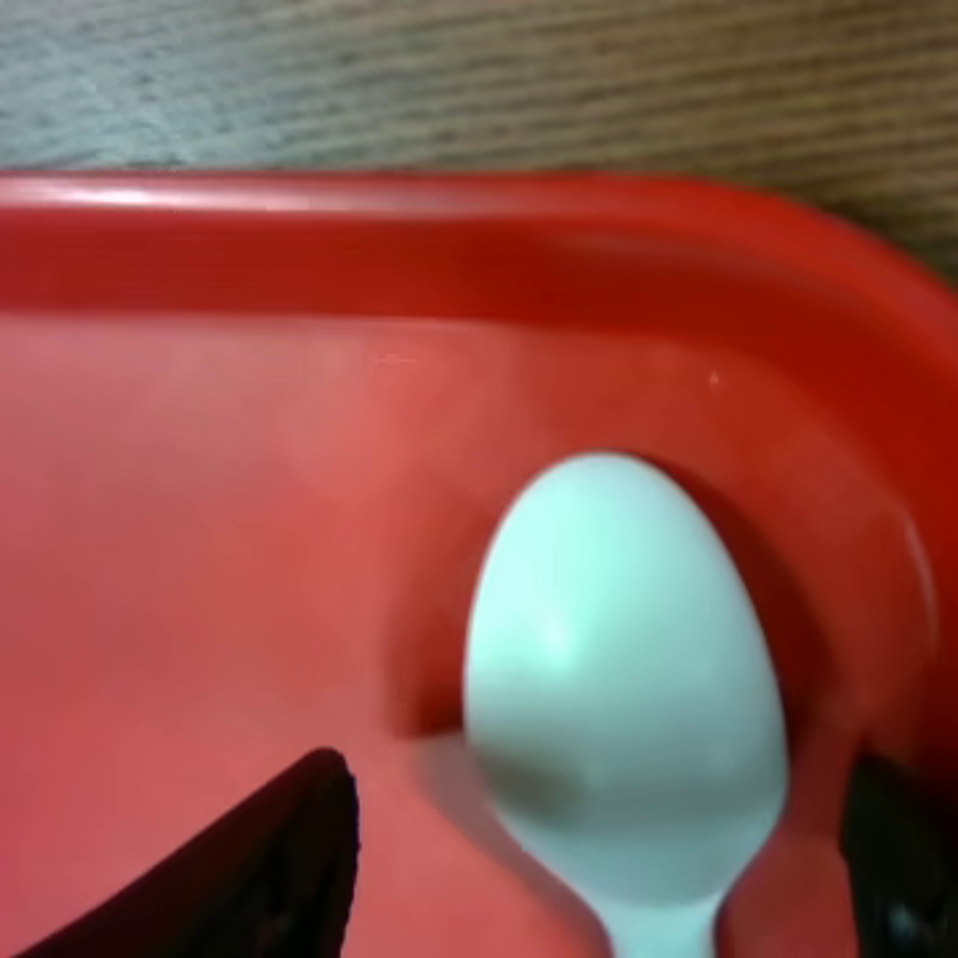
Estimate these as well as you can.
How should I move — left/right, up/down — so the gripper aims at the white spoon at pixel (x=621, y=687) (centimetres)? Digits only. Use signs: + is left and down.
[-0.3, -1.6]
